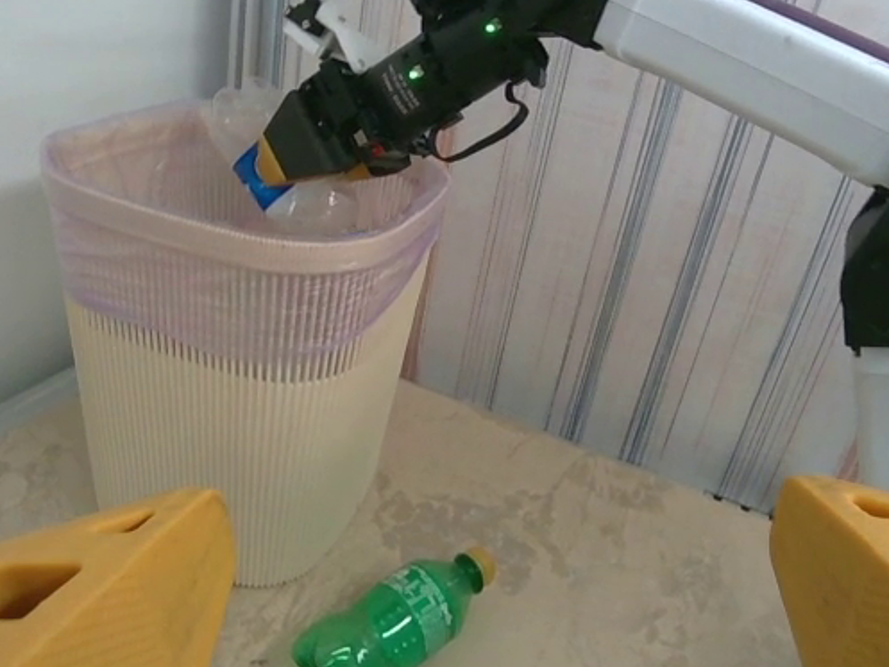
(1) Sideways adjustment for the green bottle, in mm? No need to be exact.
Solution: 83 millimetres left, roughly.
(2) I'm aiming for the bin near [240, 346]: left or right from here?
Solution: Left, no doubt.
(3) Camera-to-bin range, in mm? No need to be exact.
Solution: 431 millimetres or so.
(4) In this picture, how far from the camera is the green bottle, in mm? No need to be exact.
Solution: I'd estimate 443 millimetres.
